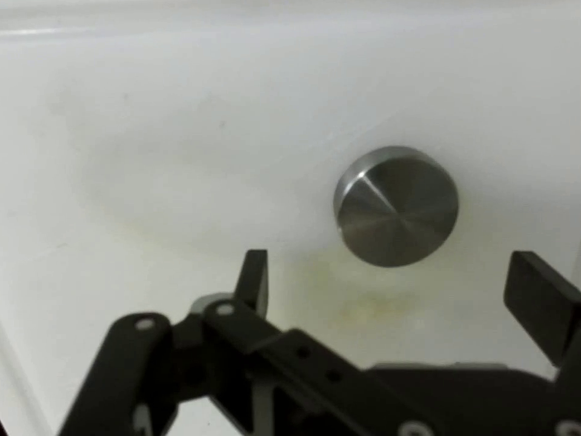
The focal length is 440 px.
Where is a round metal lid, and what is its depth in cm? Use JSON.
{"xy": [396, 204], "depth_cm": 16.5}
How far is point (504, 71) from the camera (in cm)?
15.2
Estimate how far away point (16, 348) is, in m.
0.191
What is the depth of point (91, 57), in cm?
14.1
